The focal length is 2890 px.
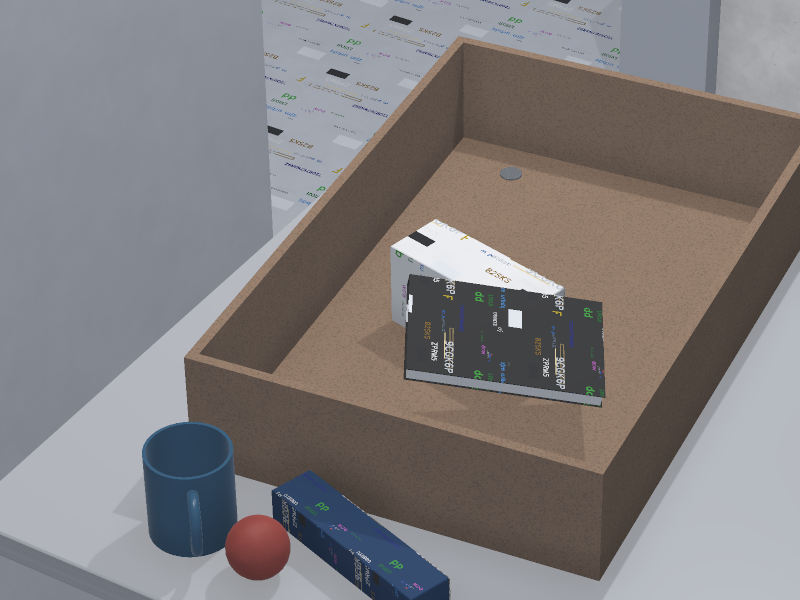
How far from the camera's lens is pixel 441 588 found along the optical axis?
244.9cm

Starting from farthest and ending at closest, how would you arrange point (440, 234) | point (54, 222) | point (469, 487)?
1. point (54, 222)
2. point (440, 234)
3. point (469, 487)

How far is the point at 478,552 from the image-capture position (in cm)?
252.9

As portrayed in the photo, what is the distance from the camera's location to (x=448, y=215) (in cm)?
294.2

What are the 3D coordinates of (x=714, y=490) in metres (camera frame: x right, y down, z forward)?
(0.282, 0.171, 2.592)

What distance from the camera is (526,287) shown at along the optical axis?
8.822ft

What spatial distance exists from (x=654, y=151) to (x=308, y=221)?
424 millimetres

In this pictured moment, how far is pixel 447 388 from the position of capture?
106.79 inches

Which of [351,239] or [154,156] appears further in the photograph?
[154,156]

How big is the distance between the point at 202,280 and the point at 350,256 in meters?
0.488

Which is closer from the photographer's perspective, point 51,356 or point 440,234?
point 440,234

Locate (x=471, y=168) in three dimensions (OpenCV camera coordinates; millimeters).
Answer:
(75, -137, 3011)

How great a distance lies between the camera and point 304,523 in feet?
8.277

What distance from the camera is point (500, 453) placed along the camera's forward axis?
8.081ft

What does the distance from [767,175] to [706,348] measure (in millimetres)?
337

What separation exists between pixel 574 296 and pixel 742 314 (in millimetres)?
180

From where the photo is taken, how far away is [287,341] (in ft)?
9.021
